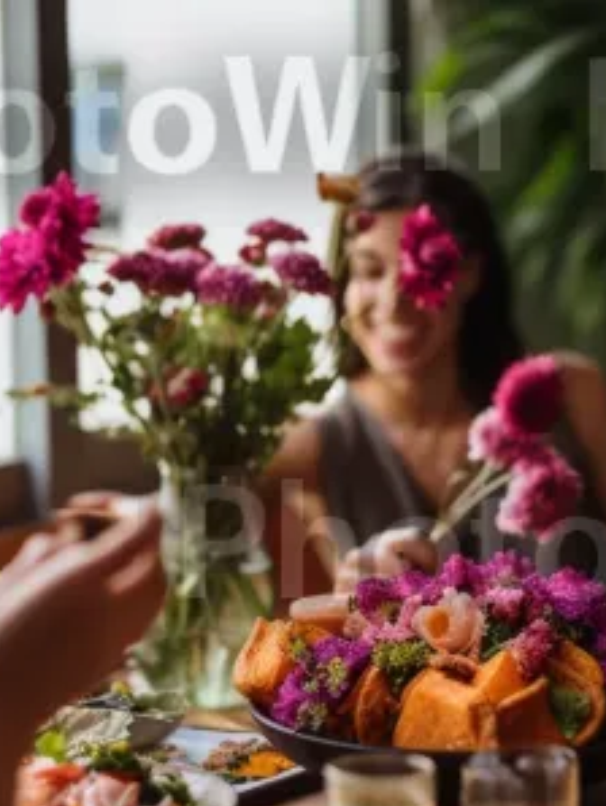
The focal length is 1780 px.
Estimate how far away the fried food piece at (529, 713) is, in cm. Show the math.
Edge pixels: (493, 737), (564, 737)
Actual size ~ 6.4 cm
Size in pixels = 564 - 493 = 71 px
Depth = focal length * actual size / size in pixels = 1780 * 6.4 / 71 = 160.5 cm
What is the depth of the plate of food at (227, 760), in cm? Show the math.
Edge pixels: (181, 727), (296, 794)
Actual size ~ 13.6 cm
Size in pixels = sqrt((296 - 181)**2 + (794 - 727)**2) = 133 px
Depth = focal length * actual size / size in pixels = 1780 * 13.6 / 133 = 182.0 cm
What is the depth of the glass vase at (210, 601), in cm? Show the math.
Edge pixels: (226, 480), (188, 704)
Actual size ~ 26.0 cm
Size in pixels = sqrt((226 - 188)**2 + (704 - 480)**2) = 227 px
Depth = focal length * actual size / size in pixels = 1780 * 26.0 / 227 = 203.9 cm
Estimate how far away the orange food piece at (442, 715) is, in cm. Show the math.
Edge pixels: (398, 711), (492, 711)
Actual size ~ 8.5 cm
Size in pixels = 492 - 398 = 94 px
Depth = focal length * actual size / size in pixels = 1780 * 8.5 / 94 = 161.0 cm
